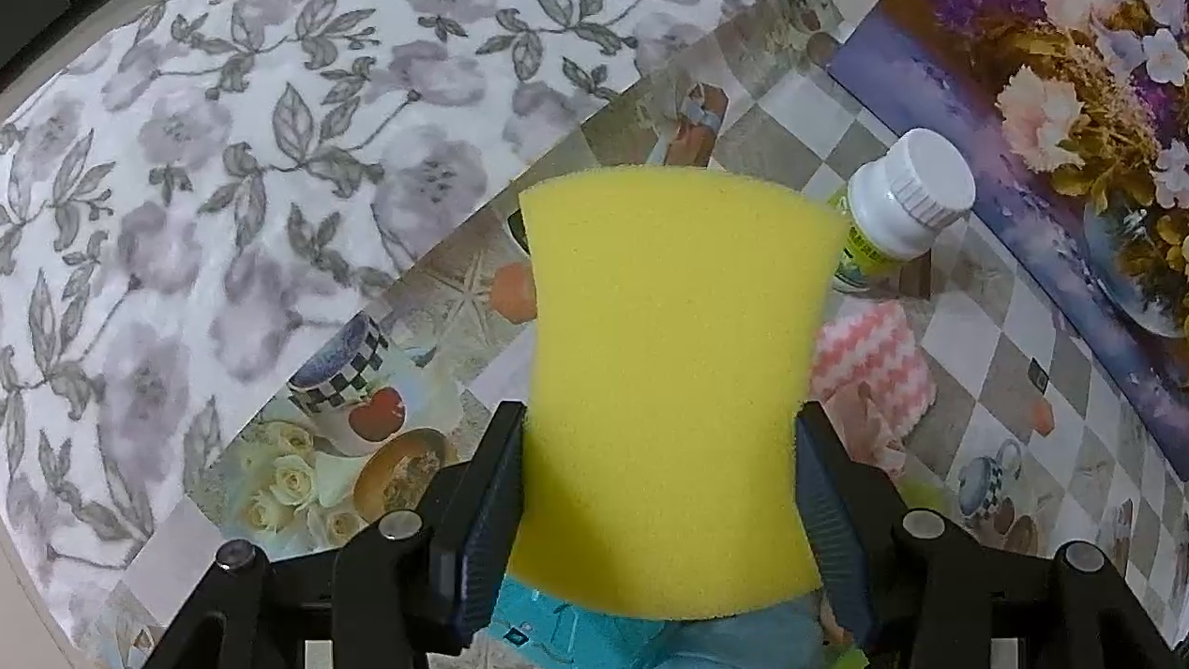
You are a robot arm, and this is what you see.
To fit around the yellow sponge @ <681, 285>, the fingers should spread 6 cm.
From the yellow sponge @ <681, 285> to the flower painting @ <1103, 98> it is 40 cm.
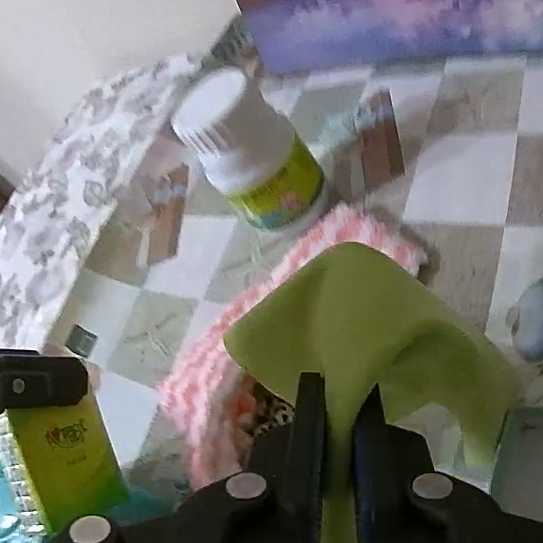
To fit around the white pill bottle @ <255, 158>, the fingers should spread 6 cm.
